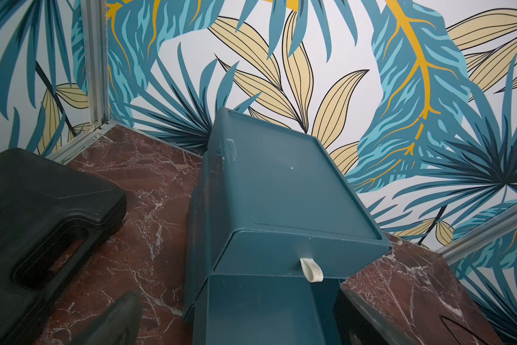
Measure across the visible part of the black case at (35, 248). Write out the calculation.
Physical span ≈ 23.8 cm
Opposite edges: (35, 155), (35, 338)
Span in pixels = 338 − 155 = 183 px
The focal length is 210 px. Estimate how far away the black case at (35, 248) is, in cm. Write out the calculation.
Depth = focal length × physical span / span in pixels = 210 × 23.8 / 183 = 27.3 cm
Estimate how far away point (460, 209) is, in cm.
63.6
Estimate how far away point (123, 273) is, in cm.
31.4
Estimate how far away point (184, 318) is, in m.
0.29
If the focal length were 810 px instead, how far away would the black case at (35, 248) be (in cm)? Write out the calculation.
Depth = focal length × physical span / span in pixels = 810 × 23.8 / 183 = 105.3 cm
